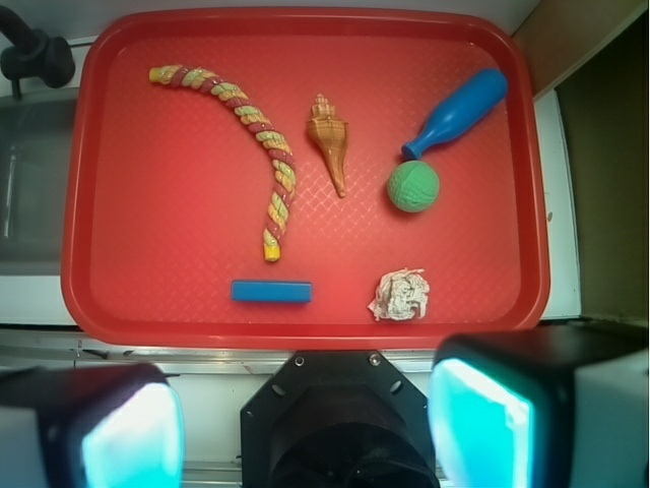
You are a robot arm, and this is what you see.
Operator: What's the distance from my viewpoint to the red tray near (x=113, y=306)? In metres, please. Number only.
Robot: 0.283
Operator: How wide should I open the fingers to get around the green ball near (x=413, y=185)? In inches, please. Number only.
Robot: 1.6
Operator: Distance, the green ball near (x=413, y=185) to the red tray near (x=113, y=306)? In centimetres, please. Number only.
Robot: 27.2
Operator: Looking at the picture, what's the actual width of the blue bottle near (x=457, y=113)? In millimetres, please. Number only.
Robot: 33
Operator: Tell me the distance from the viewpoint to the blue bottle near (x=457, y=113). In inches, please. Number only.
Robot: 10.9
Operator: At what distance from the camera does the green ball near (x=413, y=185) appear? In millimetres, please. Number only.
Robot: 262
